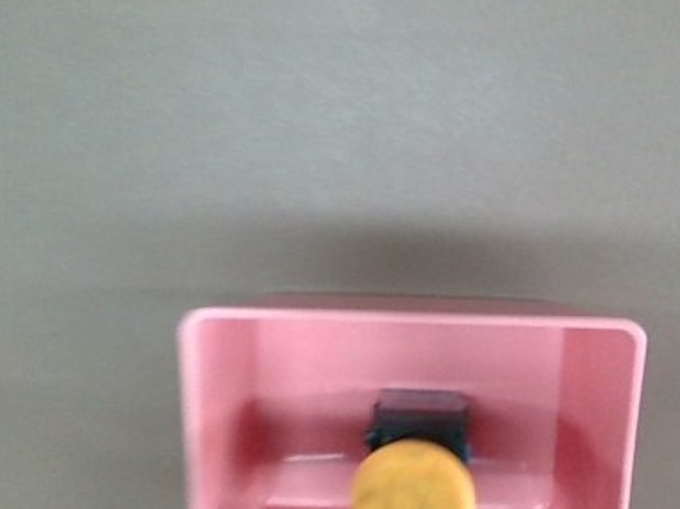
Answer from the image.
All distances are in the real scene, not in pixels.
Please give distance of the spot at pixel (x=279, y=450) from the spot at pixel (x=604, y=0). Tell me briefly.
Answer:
Looks like 22.3 centimetres.
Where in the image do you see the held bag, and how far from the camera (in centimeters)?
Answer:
I can't find the held bag in this picture.
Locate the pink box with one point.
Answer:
(x=207, y=461)
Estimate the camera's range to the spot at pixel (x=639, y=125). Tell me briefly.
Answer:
I'd say 26.7 centimetres.
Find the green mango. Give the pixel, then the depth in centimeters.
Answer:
I don't see the green mango anywhere in the frame.
